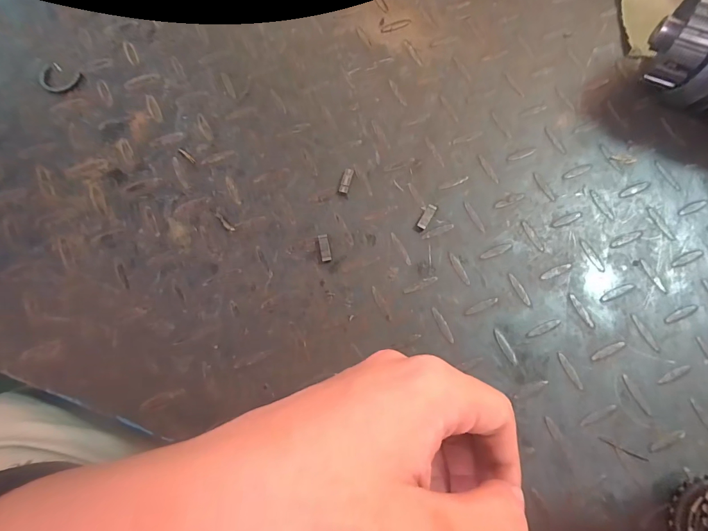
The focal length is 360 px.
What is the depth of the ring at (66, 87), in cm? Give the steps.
Edge pixels: (38, 77), (83, 77)
True size ≈ 3.3 cm
Size in pixels = 83 − 38 = 45 px
Distance from the camera = focal length × true size / size in pixels = 360 × 3.3 / 45 = 26.4 cm
